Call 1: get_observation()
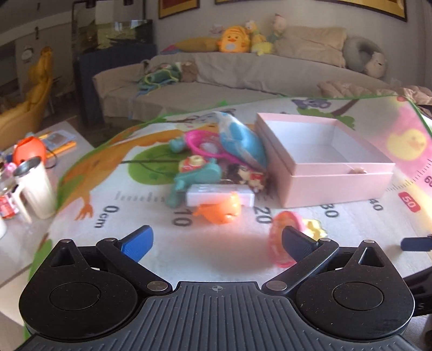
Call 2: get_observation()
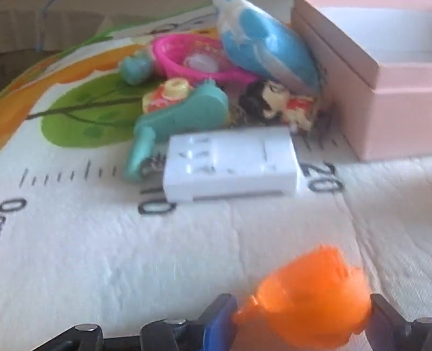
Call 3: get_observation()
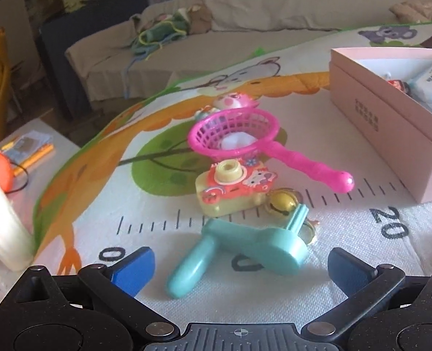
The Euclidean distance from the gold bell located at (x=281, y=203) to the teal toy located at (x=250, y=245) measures 3.9 cm.
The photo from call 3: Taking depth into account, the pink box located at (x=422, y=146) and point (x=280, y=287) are 13.0 cm apart.
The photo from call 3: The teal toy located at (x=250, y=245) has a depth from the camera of 14.7 cm.
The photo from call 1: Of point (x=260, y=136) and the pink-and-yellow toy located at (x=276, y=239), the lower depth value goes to the pink-and-yellow toy located at (x=276, y=239).
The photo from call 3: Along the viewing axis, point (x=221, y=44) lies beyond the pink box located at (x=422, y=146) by 96.5 cm.
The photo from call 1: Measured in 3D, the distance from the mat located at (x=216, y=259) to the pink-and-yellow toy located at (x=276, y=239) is 6.3 cm.
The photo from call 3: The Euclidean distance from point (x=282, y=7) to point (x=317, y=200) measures 128.4 cm.
